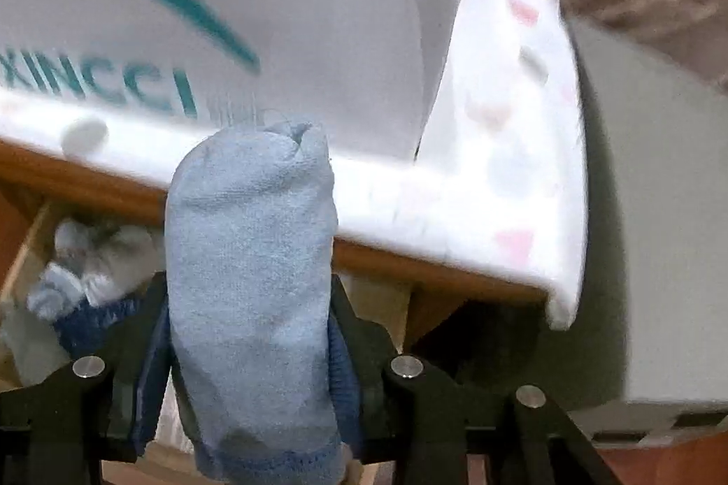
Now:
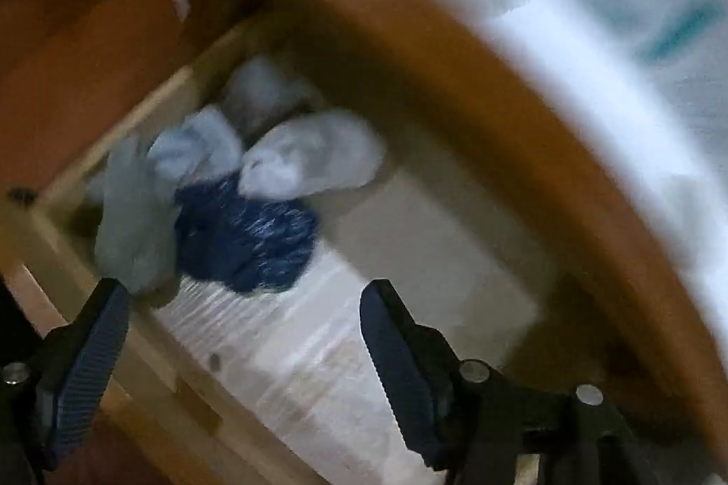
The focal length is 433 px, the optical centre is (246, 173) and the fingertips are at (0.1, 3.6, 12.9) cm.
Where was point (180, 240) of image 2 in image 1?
[69, 350]
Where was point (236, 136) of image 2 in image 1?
[73, 274]
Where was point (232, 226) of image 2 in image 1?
[95, 328]
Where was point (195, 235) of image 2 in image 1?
[77, 344]
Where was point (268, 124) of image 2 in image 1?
[90, 257]
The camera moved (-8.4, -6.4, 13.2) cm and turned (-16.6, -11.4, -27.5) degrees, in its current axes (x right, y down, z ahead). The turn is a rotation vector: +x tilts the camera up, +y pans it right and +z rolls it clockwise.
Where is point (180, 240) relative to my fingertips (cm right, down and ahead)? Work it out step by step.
In image 1: (69, 350)
Lens distortion: too large to triangulate
Depth by eye ≈ 29.2 cm
Right of the camera = (x − centre x) × depth ÷ focal length = (180 − 246) × 29.2 ÷ 433 = -4.5 cm
Down from the camera = (y − centre y) × depth ÷ focal length = (240 − 173) × 29.2 ÷ 433 = 4.5 cm
From the fingertips = (right, down, depth) − fingertips = (-4.5, 4.5, 29.2) − (0.1, 3.6, 12.9) = (-4.6, 0.9, 16.3) cm
Between the fingers? no
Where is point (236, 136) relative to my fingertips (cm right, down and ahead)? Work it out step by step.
In image 1: (73, 274)
Lens distortion: too large to triangulate
Depth by eye ≈ 30.3 cm
Right of the camera = (x − centre x) × depth ÷ focal length = (236 − 246) × 30.3 ÷ 433 = -0.7 cm
Down from the camera = (y − centre y) × depth ÷ focal length = (136 − 173) × 30.3 ÷ 433 = -2.6 cm
From the fingertips = (right, down, depth) − fingertips = (-0.7, -2.6, 30.3) − (0.1, 3.6, 12.9) = (-0.8, -6.2, 17.4) cm
Between the fingers? no
